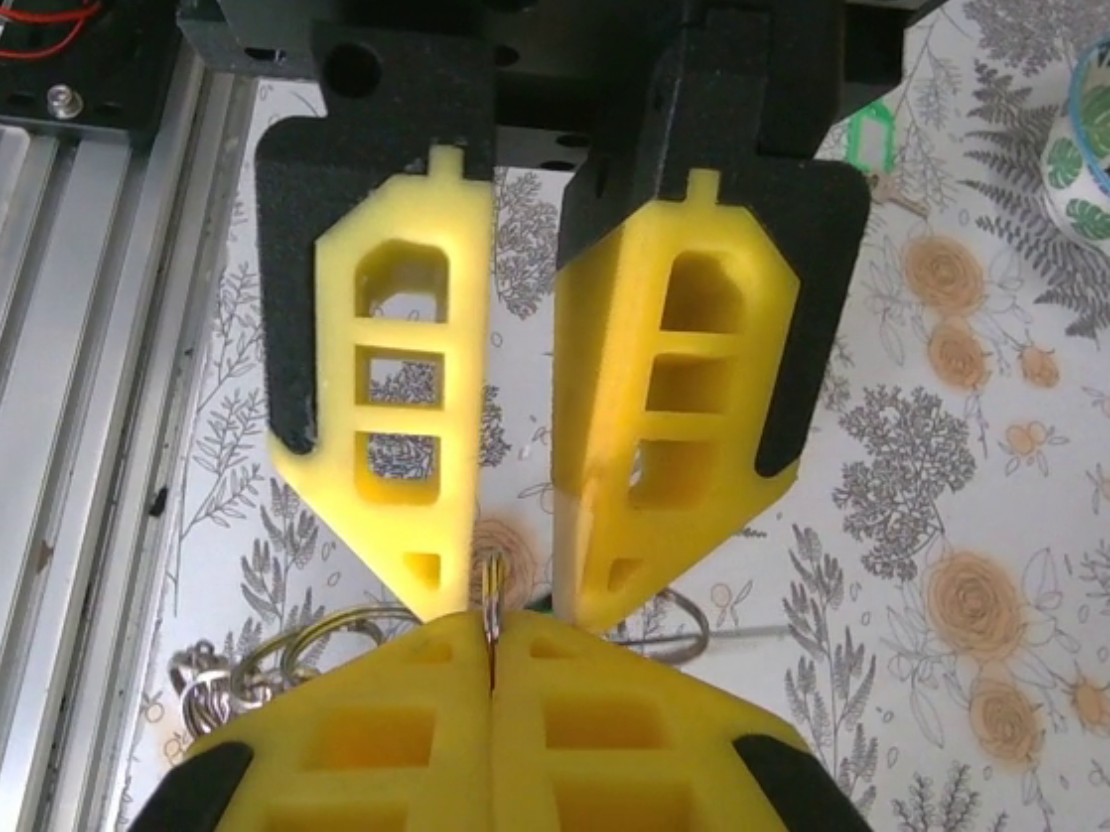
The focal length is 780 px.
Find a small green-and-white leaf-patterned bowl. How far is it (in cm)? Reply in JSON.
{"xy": [1077, 155], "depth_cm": 32.8}
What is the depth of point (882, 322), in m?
0.342
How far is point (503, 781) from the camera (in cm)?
5.8
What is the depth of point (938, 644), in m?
0.295
